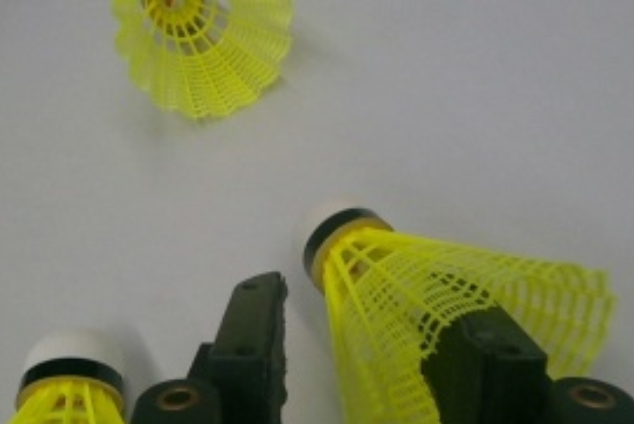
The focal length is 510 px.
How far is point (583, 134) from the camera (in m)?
0.166
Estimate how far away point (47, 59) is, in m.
0.235
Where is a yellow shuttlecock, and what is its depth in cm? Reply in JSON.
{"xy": [207, 48], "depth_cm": 21.0}
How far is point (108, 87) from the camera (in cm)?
21.8
